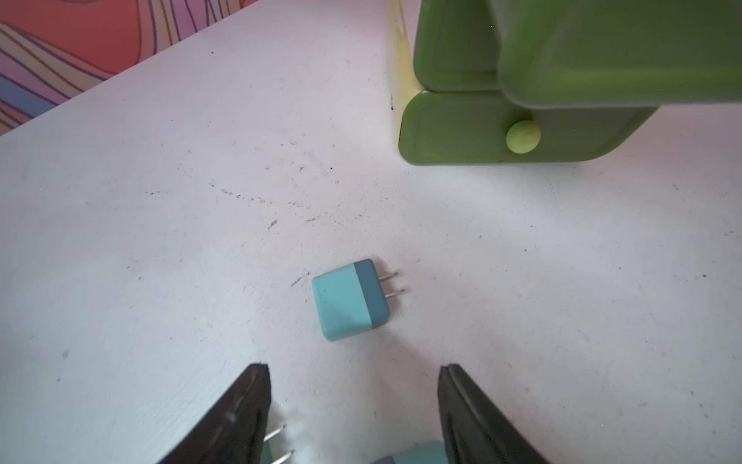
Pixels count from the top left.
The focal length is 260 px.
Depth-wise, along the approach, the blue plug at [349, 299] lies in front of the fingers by 8 cm.
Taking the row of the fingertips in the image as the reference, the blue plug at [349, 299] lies above it.
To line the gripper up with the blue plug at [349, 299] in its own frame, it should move 1 cm left and 3 cm down.
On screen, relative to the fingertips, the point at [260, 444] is lower.
